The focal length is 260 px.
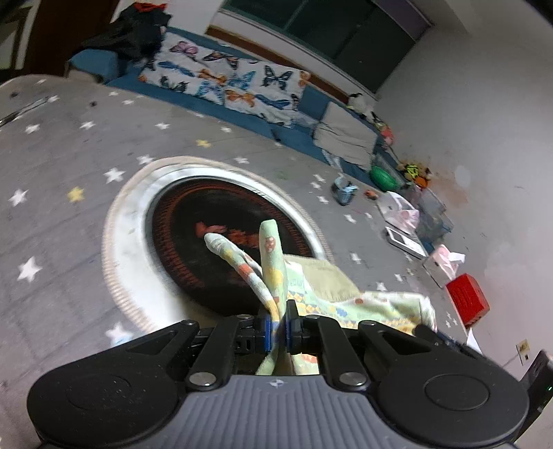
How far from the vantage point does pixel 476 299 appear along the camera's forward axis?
1.18 metres

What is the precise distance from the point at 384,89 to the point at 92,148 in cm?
328.0

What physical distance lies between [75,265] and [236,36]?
7.487 ft

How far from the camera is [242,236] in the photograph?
0.33 metres

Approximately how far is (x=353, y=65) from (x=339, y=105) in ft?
3.26

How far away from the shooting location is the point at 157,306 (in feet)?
0.67

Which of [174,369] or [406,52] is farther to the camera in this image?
[406,52]

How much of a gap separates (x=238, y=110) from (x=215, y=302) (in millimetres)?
1654

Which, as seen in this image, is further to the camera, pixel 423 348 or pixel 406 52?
pixel 406 52

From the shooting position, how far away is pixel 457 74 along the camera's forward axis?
168.2 centimetres

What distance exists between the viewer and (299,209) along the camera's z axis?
0.43m

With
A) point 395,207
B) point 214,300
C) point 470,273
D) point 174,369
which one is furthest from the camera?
point 470,273

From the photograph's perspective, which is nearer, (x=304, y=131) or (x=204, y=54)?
(x=204, y=54)

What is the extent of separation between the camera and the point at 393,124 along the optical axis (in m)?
2.39

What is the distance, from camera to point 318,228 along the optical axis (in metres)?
0.43

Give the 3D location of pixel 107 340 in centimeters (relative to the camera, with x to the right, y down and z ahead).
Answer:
(-13.3, 7.6, 15.8)

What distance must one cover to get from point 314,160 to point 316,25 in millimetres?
2503

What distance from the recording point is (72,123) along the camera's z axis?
270 millimetres

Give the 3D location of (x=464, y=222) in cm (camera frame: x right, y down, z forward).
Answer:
(145.7, -16.3, 162.8)

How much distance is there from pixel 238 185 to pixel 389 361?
1.190 feet

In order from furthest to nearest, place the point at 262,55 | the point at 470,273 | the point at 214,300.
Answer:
the point at 262,55
the point at 470,273
the point at 214,300

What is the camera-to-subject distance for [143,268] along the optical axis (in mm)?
221

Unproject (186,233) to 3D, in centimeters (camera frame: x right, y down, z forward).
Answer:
(-10.4, -1.1, 27.9)
